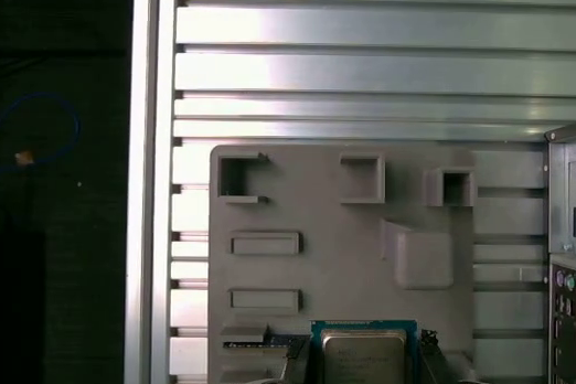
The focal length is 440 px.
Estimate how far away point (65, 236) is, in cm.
119.3
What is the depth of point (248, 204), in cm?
36.0
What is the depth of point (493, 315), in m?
0.367
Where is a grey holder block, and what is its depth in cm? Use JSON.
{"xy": [420, 256], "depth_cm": 22.2}
